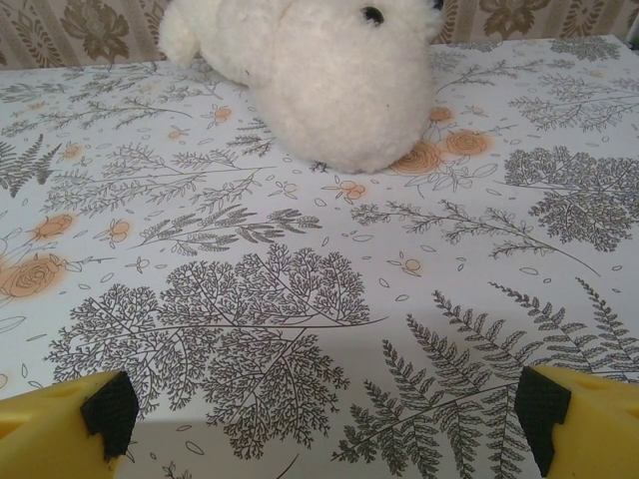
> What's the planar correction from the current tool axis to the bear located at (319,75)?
Left by 0.001 m; up by 0.064 m.
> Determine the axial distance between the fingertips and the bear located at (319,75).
0.146 m.
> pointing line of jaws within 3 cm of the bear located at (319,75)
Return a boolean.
False
